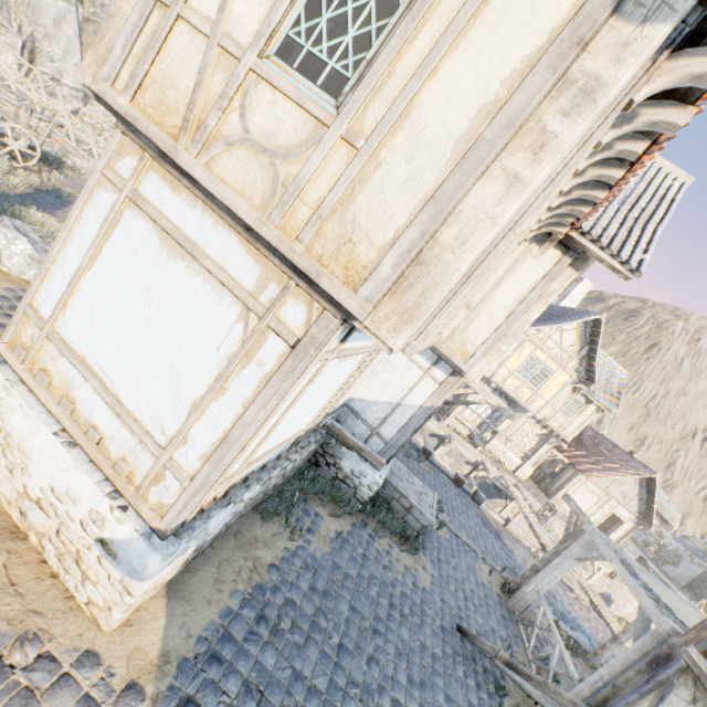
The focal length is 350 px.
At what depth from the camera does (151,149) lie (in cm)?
337

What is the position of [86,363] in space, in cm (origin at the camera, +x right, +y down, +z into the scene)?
(-284, 11, 377)

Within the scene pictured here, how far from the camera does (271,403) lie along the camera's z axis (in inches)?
125

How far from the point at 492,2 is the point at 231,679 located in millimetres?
6580

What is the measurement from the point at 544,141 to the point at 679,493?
7610cm

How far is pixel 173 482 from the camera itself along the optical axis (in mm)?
3535

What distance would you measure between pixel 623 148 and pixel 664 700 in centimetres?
764

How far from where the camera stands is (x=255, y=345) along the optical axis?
3227 millimetres

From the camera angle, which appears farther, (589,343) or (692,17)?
(589,343)

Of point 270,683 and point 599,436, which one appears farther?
point 599,436

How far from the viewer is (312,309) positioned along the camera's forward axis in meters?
3.07

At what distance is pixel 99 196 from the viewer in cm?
362

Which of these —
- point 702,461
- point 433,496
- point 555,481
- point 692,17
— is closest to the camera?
point 692,17

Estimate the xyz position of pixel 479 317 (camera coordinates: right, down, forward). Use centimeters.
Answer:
(244, -69, 682)

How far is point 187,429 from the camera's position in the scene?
3.42m

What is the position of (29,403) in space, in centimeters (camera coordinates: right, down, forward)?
(-348, 54, 379)

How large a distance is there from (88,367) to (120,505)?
1.48m

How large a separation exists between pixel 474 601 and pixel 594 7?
10168 millimetres

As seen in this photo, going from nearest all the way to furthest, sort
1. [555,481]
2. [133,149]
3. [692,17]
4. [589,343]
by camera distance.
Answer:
[692,17] < [133,149] < [589,343] < [555,481]

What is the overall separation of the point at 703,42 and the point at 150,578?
614 centimetres

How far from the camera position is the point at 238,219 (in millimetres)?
3107

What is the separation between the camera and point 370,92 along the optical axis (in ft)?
8.70

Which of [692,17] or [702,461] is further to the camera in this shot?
[702,461]
